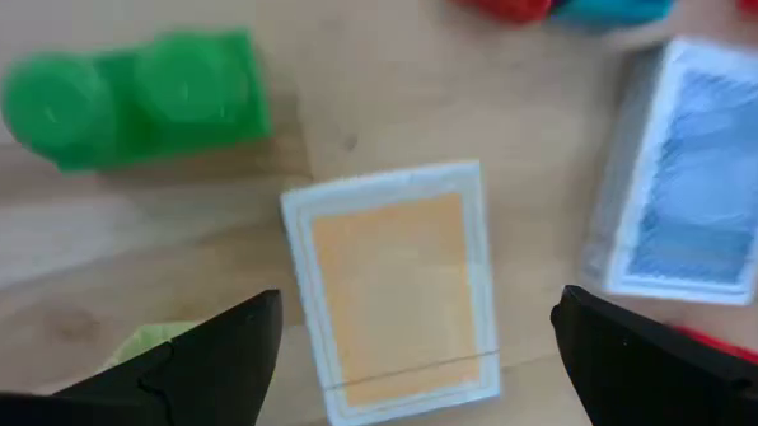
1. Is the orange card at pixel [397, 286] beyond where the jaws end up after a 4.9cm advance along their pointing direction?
no
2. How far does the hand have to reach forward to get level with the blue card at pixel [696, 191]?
about 4.9cm
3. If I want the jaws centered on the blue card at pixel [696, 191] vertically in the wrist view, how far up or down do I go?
up 1.9cm
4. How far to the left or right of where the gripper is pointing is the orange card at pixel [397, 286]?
left 0.5cm
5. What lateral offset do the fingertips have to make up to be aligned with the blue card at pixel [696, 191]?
right 10.4cm
